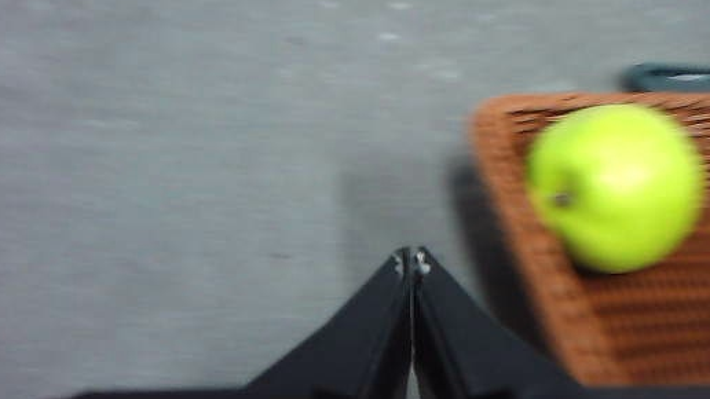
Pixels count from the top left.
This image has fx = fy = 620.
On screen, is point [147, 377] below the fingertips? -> yes
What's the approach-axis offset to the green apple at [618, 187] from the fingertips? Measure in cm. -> 10.8
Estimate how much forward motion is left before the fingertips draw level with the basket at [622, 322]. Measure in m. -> 0.103
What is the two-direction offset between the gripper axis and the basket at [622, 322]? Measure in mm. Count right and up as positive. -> (88, -90)
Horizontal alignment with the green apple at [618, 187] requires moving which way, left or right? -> right
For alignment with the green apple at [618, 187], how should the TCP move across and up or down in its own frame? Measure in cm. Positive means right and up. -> (8.1, -3.0)
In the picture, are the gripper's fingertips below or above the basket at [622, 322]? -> above
